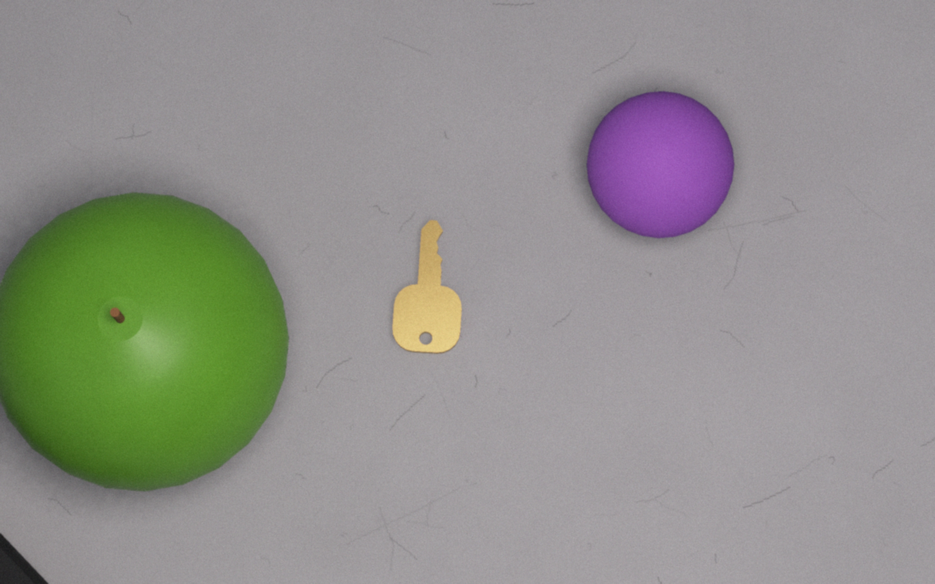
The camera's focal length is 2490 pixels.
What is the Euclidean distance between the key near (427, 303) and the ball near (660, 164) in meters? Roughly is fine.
0.08 m
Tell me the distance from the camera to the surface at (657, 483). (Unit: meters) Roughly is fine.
0.73 m
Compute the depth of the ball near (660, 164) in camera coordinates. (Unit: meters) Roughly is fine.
0.70 m
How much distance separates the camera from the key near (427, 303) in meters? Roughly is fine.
0.73 m
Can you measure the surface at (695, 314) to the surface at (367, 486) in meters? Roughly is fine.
0.11 m
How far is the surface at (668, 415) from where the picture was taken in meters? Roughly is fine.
0.73 m
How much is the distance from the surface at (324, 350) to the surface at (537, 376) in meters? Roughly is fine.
0.06 m
